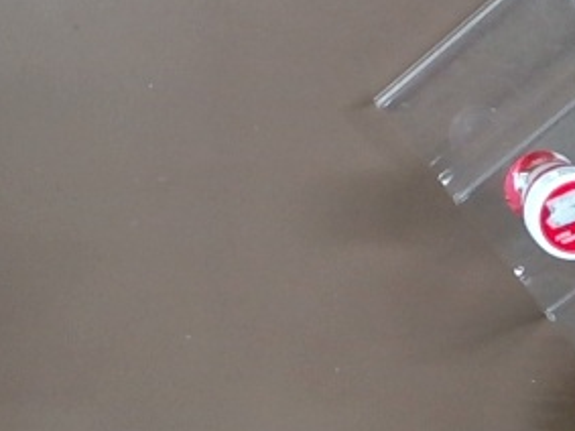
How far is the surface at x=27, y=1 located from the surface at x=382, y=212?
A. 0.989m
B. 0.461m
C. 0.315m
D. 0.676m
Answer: C
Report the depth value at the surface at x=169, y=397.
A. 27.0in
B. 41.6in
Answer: A
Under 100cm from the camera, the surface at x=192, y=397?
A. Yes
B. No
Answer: A
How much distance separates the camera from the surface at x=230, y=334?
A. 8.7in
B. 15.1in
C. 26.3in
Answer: C
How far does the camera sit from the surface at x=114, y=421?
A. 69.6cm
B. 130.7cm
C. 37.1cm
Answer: A
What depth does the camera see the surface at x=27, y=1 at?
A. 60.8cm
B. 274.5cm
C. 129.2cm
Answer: A
